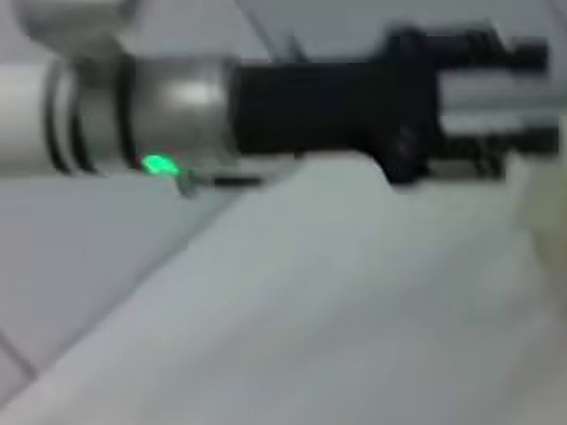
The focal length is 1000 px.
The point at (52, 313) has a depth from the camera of 99.3 centimetres.
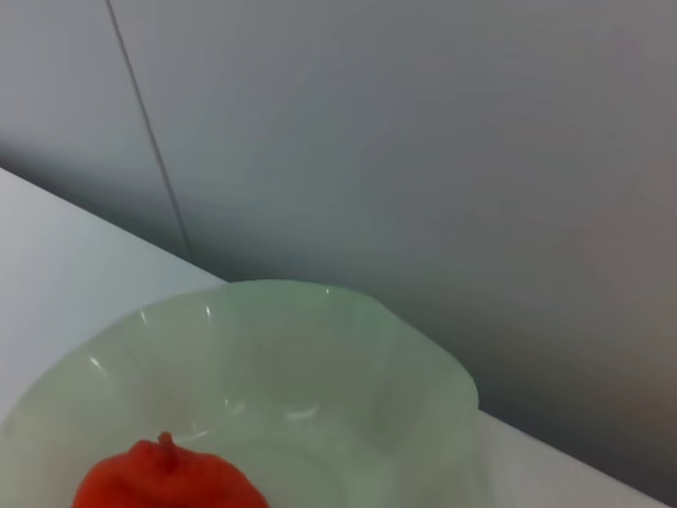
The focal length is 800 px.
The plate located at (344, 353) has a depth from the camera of 38.8 centimetres.
